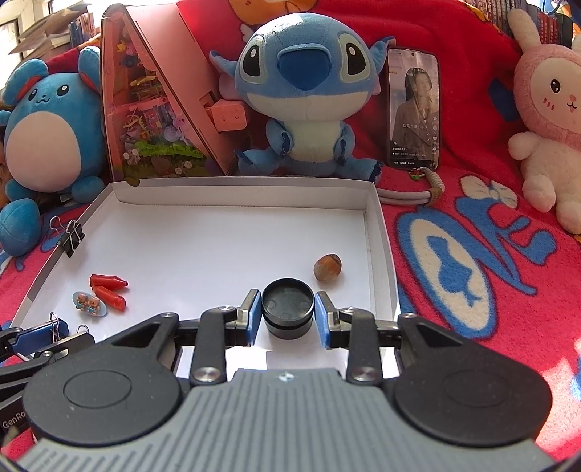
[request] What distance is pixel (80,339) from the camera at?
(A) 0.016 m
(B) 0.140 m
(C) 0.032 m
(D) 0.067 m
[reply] B
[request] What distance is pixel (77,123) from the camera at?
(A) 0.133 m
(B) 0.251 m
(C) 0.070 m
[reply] B
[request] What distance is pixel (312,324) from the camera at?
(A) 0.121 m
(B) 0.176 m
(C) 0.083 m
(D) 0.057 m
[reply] B
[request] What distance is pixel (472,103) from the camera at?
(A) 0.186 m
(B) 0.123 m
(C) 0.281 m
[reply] C
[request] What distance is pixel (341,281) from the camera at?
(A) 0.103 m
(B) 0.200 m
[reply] B
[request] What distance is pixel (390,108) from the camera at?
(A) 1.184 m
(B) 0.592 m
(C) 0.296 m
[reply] C
